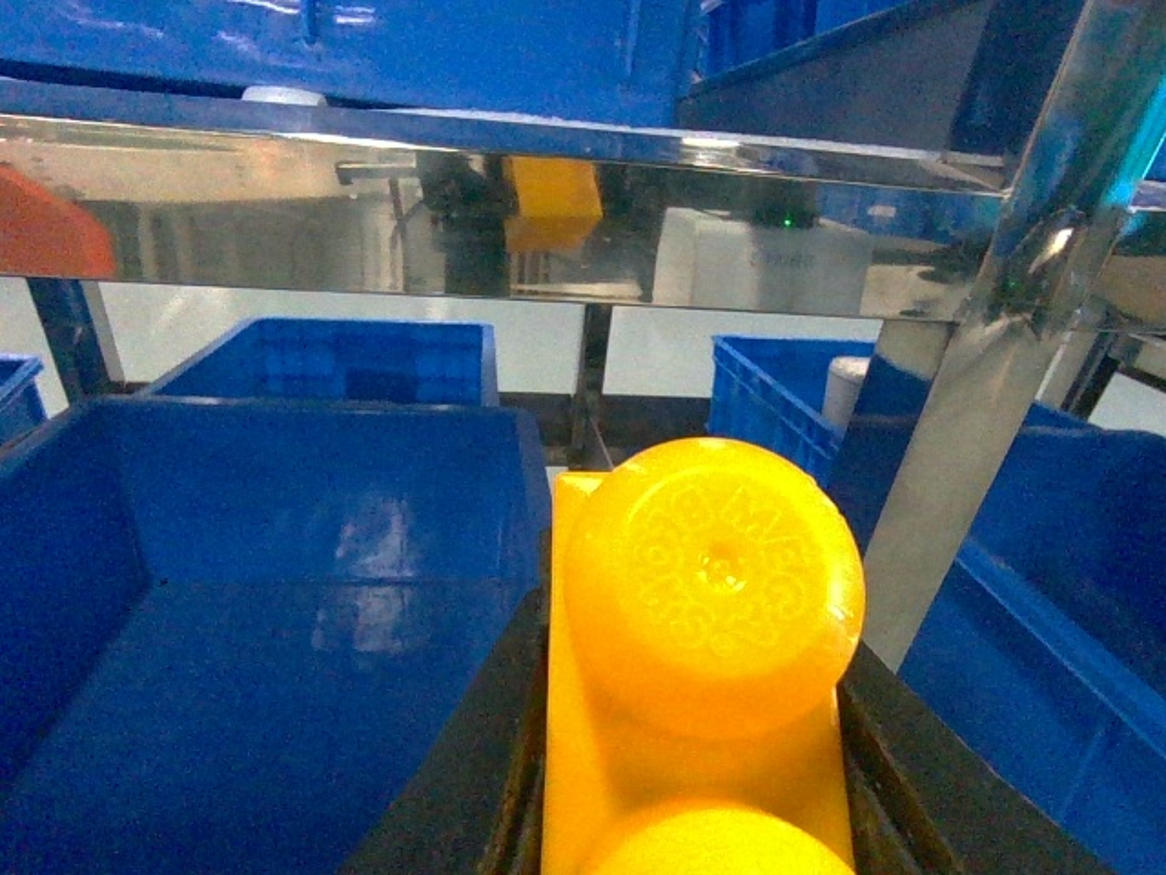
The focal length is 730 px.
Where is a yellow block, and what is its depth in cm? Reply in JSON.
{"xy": [702, 618], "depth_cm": 6.6}
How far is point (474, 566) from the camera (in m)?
0.669
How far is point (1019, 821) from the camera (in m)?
0.062
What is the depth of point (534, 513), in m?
0.475
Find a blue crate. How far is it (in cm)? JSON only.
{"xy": [276, 602], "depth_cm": 62.6}
